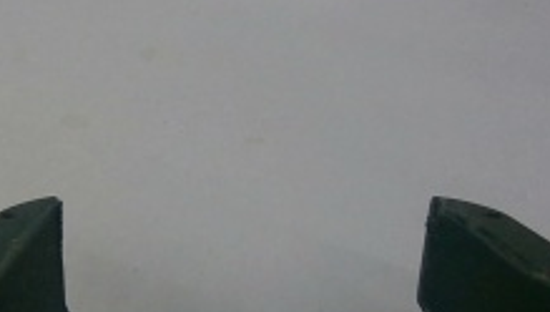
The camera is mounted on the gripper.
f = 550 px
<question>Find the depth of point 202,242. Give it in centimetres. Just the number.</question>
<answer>14.8</answer>
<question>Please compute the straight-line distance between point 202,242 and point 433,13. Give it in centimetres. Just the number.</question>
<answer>14.7</answer>
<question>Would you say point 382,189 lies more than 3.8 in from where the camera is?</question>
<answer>Yes</answer>
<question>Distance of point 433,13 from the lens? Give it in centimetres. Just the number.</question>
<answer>23.8</answer>
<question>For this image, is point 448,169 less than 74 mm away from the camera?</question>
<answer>No</answer>
